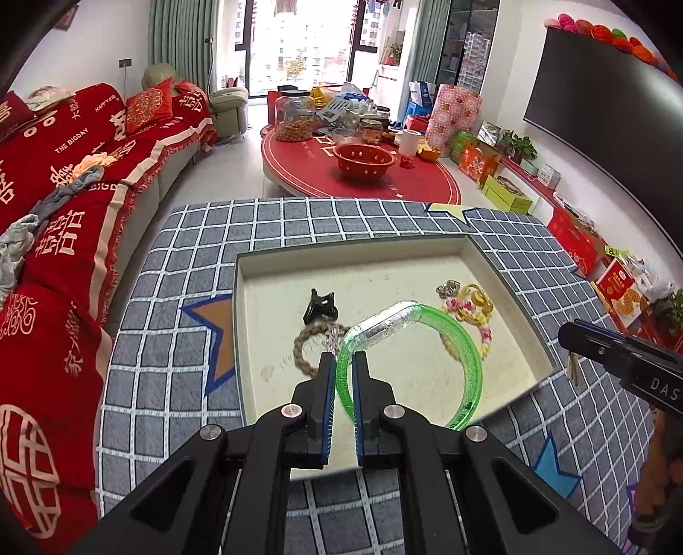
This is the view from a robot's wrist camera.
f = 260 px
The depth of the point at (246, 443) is 0.065 metres.
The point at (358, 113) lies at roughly 0.996 metres from the camera.
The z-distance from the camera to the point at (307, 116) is 0.904 metres.
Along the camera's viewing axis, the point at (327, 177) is 0.703 metres out.
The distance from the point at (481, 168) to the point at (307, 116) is 1.626 metres.
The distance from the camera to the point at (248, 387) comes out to 0.189 metres.
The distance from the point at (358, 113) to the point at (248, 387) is 1.206 metres.
